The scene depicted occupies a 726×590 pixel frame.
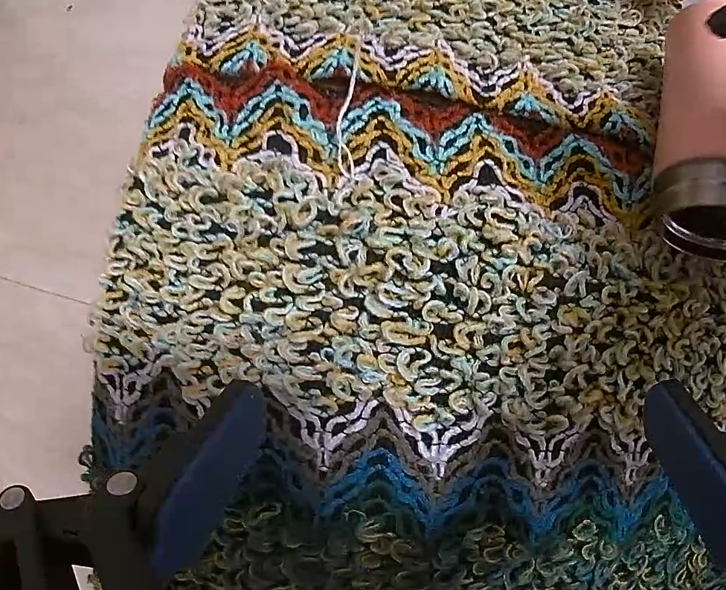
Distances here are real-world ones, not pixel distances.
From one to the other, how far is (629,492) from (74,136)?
1.17 m

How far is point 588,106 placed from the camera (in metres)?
0.17

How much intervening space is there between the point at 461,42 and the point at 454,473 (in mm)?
179

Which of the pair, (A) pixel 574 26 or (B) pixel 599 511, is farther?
(A) pixel 574 26

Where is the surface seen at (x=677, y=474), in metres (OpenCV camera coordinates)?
(0.068, 0.043, 0.080)

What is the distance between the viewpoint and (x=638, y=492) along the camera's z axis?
15.2 centimetres

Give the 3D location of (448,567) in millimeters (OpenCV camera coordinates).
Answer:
(27, 104, 150)

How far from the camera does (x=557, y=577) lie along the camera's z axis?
14.7 centimetres

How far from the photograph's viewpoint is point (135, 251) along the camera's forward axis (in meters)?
0.17

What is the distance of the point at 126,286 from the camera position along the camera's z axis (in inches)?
6.47

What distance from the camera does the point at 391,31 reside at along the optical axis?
6.79 inches

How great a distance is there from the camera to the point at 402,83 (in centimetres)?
17.1

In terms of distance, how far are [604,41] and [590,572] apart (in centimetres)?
24.7

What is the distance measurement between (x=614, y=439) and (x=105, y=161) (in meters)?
1.04

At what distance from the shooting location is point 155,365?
163mm

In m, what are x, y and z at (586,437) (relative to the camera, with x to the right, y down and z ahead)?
(0.084, 0.058, 0.156)

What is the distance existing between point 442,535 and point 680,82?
0.665ft

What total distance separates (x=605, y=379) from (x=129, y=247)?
0.635 ft

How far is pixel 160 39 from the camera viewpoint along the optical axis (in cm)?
90.9

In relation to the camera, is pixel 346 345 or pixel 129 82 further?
pixel 129 82

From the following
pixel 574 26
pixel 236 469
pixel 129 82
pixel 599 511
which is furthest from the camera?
pixel 129 82

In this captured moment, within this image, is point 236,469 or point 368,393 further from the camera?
point 368,393

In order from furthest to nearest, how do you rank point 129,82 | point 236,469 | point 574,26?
point 129,82 → point 574,26 → point 236,469
